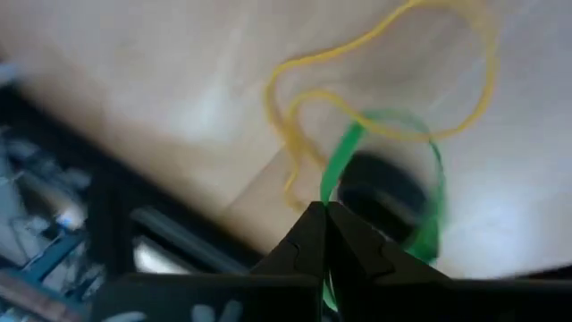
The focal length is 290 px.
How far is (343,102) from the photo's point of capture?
4.54 inches

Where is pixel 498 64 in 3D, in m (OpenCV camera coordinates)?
(0.066, -0.031, 0.090)

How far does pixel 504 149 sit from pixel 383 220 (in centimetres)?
5.2

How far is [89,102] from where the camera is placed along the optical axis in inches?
6.58

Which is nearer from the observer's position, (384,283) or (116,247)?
(384,283)

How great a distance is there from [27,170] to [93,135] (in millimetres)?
59

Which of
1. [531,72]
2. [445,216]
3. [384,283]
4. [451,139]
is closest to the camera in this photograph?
[384,283]

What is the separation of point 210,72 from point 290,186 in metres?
0.070

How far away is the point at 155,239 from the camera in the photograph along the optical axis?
20.1cm

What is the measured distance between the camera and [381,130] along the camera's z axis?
0.384 feet

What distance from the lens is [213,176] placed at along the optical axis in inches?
6.85

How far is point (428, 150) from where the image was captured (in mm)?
117

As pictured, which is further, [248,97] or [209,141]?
[209,141]

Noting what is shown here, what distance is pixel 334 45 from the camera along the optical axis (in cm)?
10.2

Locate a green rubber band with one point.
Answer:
[427,238]

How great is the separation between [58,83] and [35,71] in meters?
0.014

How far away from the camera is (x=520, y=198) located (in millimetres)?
117

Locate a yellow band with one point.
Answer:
(375, 80)

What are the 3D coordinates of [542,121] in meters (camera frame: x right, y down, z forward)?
(0.085, -0.015, 0.096)
